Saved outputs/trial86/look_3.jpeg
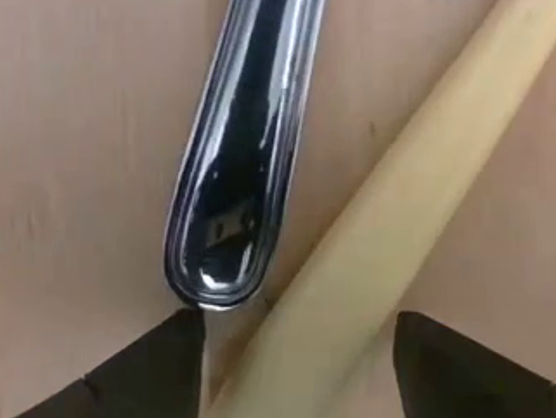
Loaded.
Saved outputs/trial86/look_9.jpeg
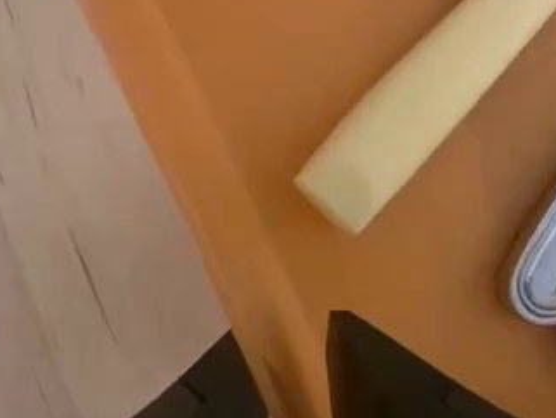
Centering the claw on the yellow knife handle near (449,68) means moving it 29 mm to the right and 48 mm up.
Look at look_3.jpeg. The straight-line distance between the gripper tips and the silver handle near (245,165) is 35 mm.
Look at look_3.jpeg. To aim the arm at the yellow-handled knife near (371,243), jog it 11 mm to the right and 19 mm up.
